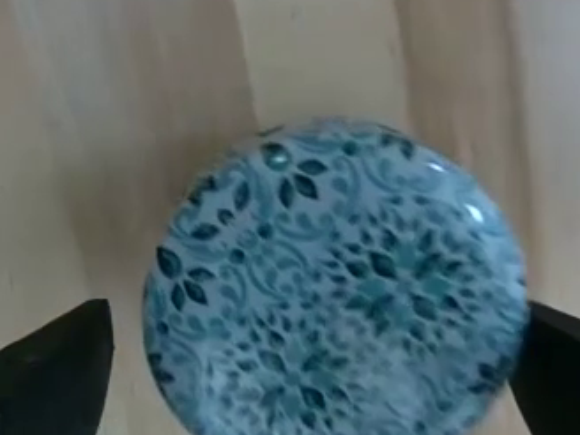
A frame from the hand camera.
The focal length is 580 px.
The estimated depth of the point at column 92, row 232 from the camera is 124 millimetres.
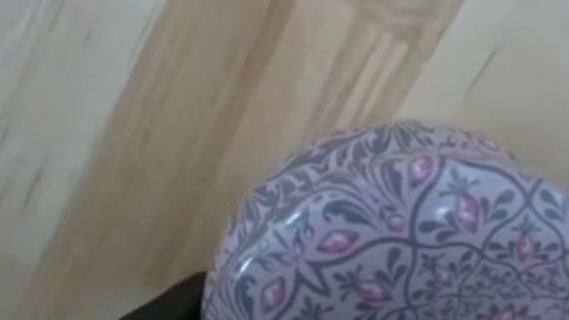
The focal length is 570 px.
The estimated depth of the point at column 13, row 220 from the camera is 114 millimetres.
